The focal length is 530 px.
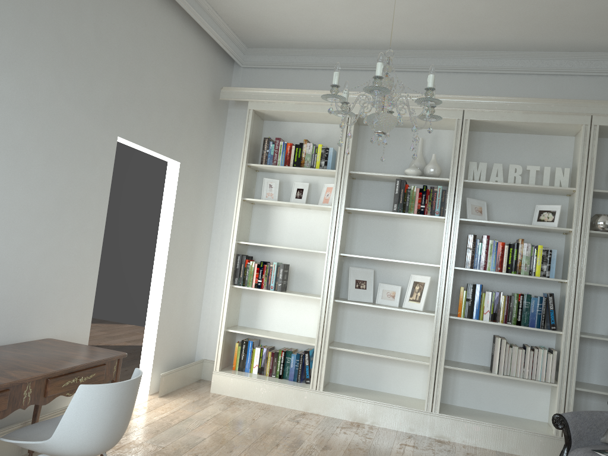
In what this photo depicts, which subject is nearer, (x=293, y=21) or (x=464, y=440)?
(x=464, y=440)

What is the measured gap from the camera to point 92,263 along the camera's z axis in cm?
358

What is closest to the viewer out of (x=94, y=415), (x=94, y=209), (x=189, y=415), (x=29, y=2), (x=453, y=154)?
(x=94, y=415)

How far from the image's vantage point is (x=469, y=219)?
437 cm

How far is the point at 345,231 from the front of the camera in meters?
4.88

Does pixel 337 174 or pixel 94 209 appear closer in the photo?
pixel 94 209

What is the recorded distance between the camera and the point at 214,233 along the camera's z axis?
17.4 ft

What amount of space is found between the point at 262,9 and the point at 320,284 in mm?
2485

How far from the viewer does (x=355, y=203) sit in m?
4.97

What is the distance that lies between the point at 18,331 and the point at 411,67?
12.7 feet

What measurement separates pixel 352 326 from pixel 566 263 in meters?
1.90

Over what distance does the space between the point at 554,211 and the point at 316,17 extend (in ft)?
8.33

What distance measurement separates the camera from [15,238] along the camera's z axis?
292 cm

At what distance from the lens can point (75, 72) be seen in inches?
127

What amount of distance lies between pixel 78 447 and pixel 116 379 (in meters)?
0.80

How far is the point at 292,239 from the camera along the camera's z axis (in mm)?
5100

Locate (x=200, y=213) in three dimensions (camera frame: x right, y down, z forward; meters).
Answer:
(-0.99, -0.14, 5.04)

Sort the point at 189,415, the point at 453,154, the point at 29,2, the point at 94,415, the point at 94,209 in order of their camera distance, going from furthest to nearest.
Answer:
1. the point at 453,154
2. the point at 189,415
3. the point at 94,209
4. the point at 29,2
5. the point at 94,415

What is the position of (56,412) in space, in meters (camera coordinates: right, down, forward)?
(-1.53, 1.14, 3.24)

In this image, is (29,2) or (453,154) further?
(453,154)

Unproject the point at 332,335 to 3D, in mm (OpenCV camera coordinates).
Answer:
(257, 975, 4790)

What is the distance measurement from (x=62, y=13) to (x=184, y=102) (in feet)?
4.95

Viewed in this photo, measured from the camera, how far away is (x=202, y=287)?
206 inches
